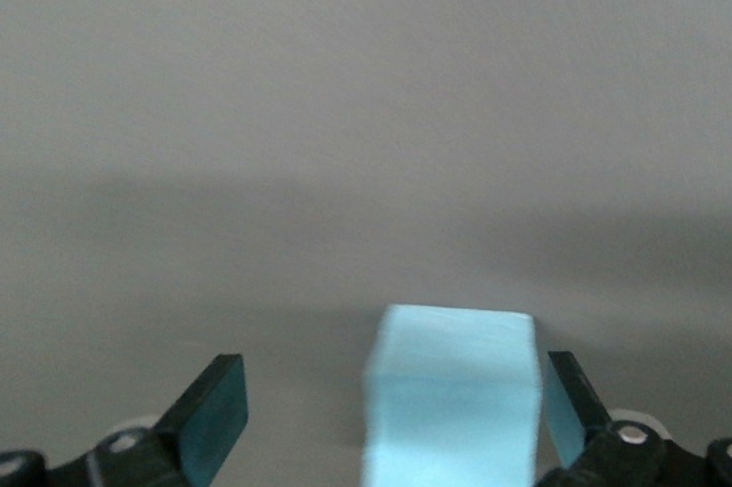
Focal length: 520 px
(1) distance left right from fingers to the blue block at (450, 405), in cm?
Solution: right 1.8 centimeters
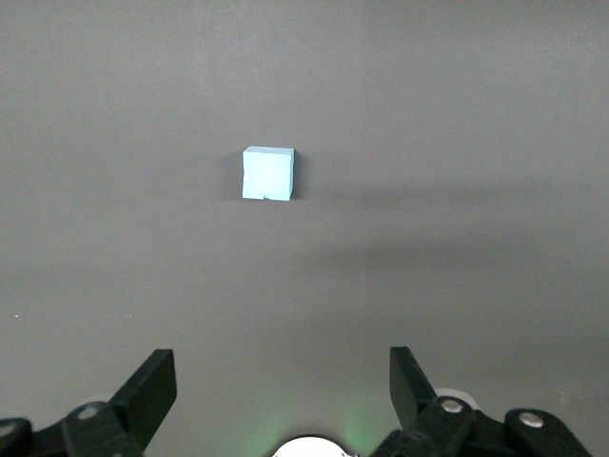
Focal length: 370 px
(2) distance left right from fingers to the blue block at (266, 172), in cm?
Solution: left 4.2 centimeters
